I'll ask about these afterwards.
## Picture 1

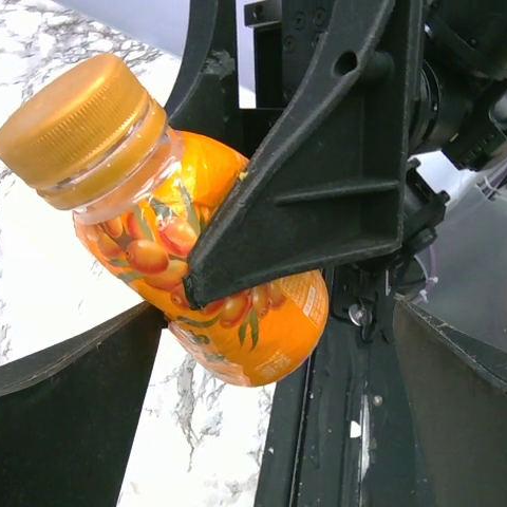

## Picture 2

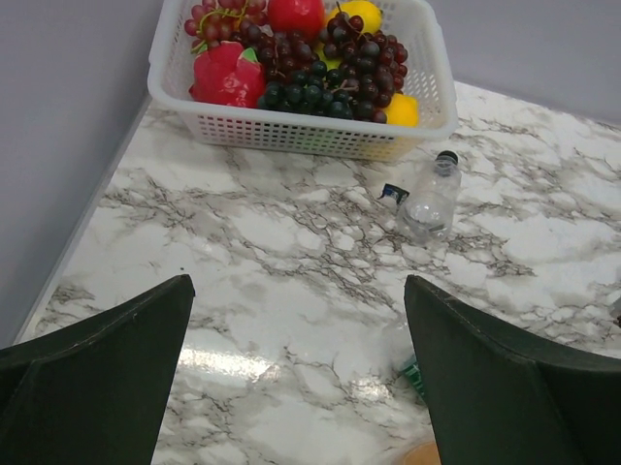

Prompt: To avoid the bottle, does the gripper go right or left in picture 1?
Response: Right

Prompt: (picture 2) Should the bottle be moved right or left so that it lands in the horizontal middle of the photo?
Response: Left

